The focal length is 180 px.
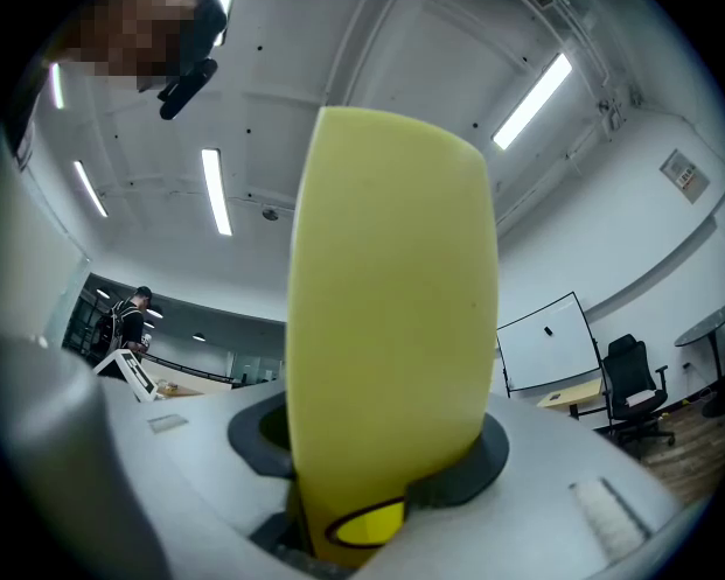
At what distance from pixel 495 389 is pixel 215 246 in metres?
5.503

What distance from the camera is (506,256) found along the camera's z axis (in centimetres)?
220.4

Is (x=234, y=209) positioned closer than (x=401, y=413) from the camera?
No

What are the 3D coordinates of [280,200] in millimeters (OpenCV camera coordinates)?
(-1278, -1391, 2432)

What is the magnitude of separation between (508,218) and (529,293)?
1108 millimetres

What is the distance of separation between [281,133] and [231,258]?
8.029ft

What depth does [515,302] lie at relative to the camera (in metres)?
1.975

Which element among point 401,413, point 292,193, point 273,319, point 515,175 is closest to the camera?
point 401,413

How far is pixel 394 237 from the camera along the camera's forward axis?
0.041 meters

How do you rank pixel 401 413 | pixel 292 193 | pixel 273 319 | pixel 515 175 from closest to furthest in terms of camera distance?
pixel 401 413 < pixel 515 175 < pixel 292 193 < pixel 273 319

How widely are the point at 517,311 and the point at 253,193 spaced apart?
4246 millimetres

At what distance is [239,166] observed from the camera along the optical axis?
191.6cm

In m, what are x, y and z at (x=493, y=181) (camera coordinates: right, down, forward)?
(1.695, -1.423, 1.737)

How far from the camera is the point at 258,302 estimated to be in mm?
2866

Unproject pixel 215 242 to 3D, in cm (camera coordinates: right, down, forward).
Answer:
(-302.1, -96.8, 296.2)

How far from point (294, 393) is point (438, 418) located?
0.127 feet

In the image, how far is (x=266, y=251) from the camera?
3.320 meters

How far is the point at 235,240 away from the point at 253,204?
68.12 inches

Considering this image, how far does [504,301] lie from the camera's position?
213.2cm

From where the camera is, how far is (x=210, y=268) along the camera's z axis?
275.6 centimetres

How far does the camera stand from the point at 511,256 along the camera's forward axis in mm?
2108

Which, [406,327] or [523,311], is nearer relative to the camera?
[406,327]

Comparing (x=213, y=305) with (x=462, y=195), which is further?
(x=213, y=305)
